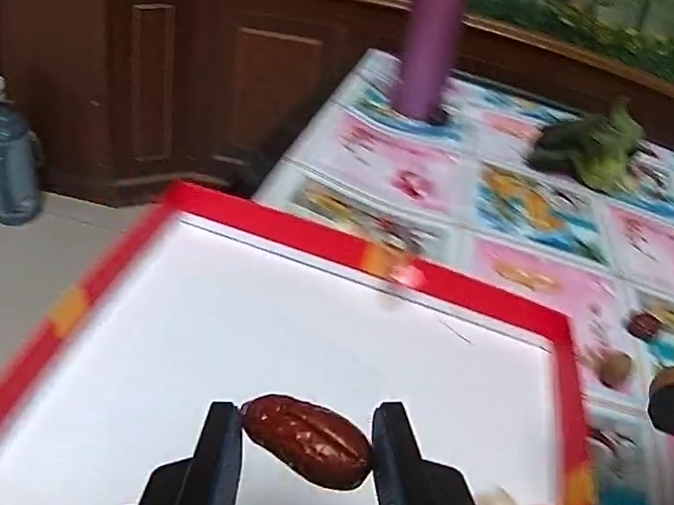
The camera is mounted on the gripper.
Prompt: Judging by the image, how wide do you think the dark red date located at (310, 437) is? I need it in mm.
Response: 15 mm

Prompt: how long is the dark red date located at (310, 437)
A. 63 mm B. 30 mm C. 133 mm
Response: B.

